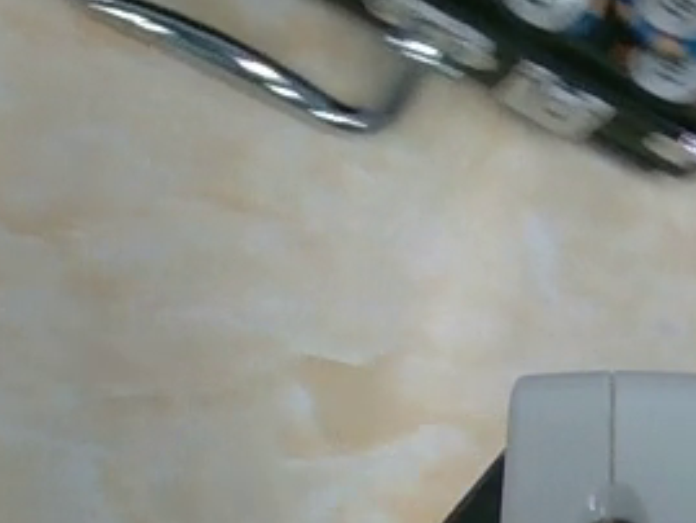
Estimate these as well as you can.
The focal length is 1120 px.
Please compare the spot at pixel <190, 485> and the spot at pixel <536, 500> and say which is nearer to the camera. Use a full sentence.
Of the spot at pixel <190, 485> and the spot at pixel <536, 500>, the shallower in depth is the spot at pixel <536, 500>.
Can you measure the spot at pixel <373, 467> to the spot at pixel <314, 32>, in cm? Round it. Use a full sentence.
The distance from the spot at pixel <373, 467> to the spot at pixel <314, 32> is 13 centimetres.
distance from camera to the spot at pixel <314, 32>, in cm? Round it. Use a full sentence.
The photo places the spot at pixel <314, 32> at a depth of 35 centimetres.
camera to the spot at pixel <642, 146> distance pls
Measure in cm. Round it. Use a full sentence.
The spot at pixel <642, 146> has a depth from the camera of 35 centimetres.
Checking: how far is the spot at pixel <50, 122> from my camera right now, in cm? Round it. Use a full sentence.
The z-distance from the camera to the spot at pixel <50, 122> is 33 centimetres.
